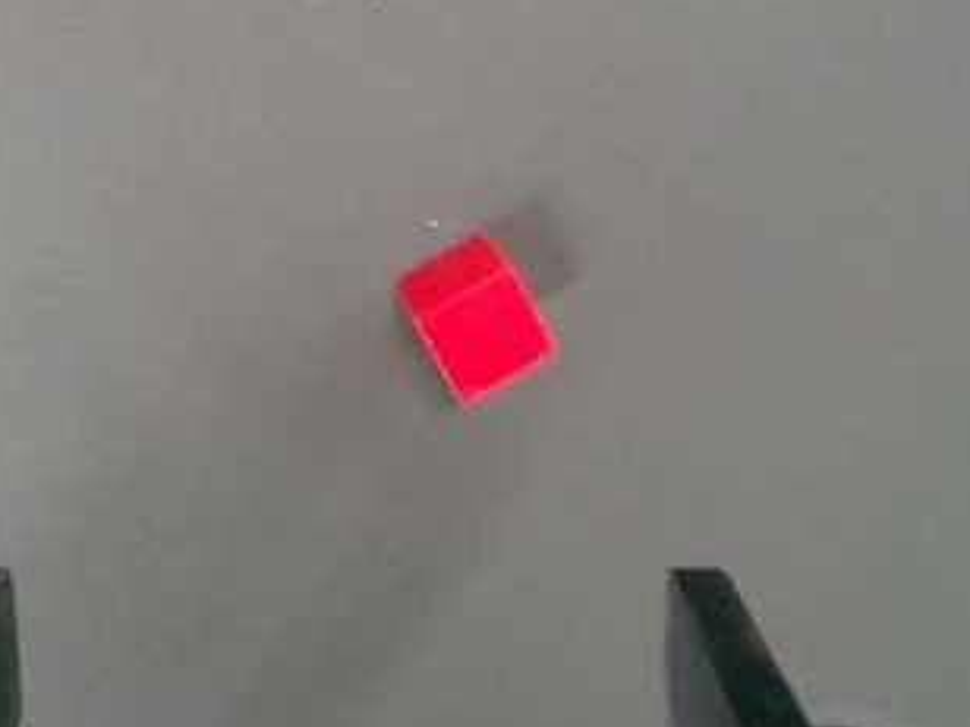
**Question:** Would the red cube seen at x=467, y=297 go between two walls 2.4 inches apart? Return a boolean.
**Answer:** True

